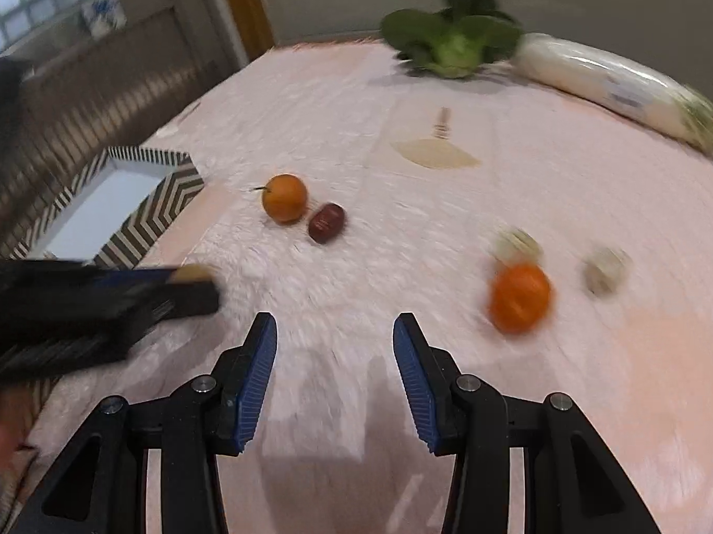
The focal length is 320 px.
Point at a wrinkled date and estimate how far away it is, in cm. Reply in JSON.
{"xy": [328, 222], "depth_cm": 20.0}
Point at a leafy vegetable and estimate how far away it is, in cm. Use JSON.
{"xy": [450, 43], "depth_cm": 30.5}
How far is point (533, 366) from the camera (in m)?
0.125
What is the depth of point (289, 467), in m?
0.122
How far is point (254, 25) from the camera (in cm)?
66.6
